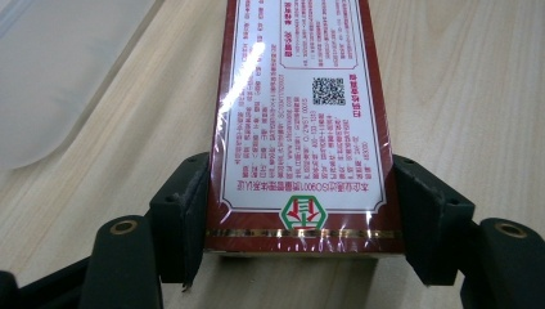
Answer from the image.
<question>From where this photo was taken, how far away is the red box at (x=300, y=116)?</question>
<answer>0.085 meters.</answer>
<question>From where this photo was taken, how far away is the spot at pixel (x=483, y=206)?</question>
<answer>0.109 meters.</answer>
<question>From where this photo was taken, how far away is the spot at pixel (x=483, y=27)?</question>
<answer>0.143 meters.</answer>
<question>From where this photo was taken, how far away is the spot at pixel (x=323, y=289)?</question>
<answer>0.098 meters.</answer>
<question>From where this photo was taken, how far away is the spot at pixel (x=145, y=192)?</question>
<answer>0.111 meters.</answer>
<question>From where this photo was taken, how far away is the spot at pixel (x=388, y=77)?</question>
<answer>0.131 meters.</answer>
